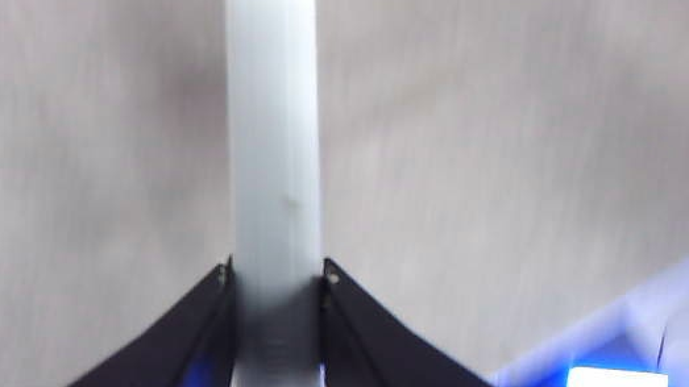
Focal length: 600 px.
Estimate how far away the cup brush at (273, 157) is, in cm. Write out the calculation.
True size ≈ 1.7 cm
Endpoints: (231, 158), (317, 156)
Apparent size = √((317 - 231)² + (158 - 156)²) = 86 px
Depth = focal length · true size / apparent size = 600 · 1.7 / 86 = 11.9 cm
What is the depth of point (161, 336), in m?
0.10
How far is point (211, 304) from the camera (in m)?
0.11
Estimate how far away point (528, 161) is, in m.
0.32
